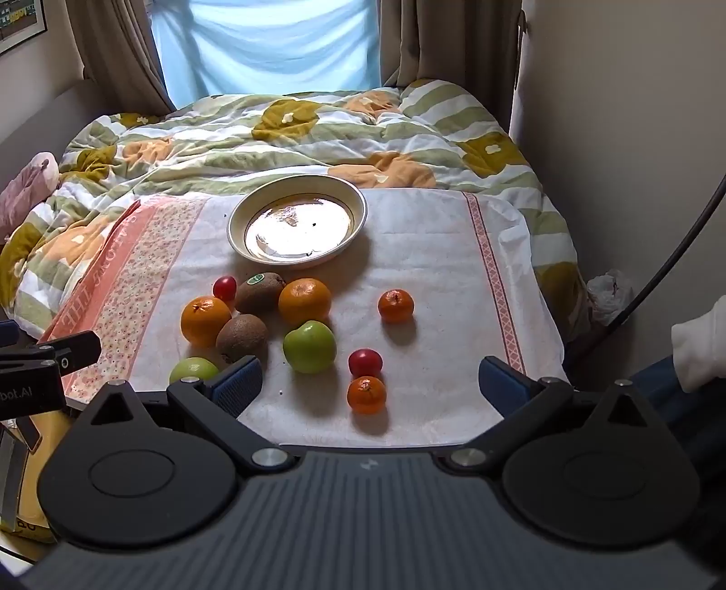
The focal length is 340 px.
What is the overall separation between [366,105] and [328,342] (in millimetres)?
1103

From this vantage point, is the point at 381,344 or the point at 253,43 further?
the point at 253,43

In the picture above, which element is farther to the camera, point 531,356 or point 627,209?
point 627,209

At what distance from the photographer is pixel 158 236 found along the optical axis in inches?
19.53

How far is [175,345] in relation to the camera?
363 mm

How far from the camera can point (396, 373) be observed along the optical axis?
1.118 feet

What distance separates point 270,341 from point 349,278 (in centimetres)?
12.6

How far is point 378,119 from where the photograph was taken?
112.9 cm

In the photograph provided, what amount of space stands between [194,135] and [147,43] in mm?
765

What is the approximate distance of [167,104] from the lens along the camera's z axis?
1368 millimetres

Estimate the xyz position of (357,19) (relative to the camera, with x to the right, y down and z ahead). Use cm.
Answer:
(-4.6, -121.5, 123.1)

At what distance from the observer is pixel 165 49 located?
1.225 meters

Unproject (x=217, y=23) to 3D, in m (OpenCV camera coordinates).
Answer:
(-0.739, -1.264, 1.180)

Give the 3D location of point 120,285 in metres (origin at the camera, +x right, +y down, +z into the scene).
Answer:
(-0.386, 0.008, 0.427)

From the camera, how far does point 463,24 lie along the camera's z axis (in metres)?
1.027

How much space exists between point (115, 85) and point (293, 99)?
108.6cm

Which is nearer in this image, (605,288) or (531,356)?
(531,356)

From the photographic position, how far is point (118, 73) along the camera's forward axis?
1.115m

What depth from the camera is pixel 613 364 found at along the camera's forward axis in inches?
29.07

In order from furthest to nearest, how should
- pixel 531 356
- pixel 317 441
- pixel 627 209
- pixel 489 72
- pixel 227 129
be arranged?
pixel 489 72
pixel 227 129
pixel 627 209
pixel 531 356
pixel 317 441

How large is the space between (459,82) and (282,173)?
0.907 meters

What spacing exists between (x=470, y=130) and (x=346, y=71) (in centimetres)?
79.1

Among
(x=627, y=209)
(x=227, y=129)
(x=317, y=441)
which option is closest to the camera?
(x=317, y=441)
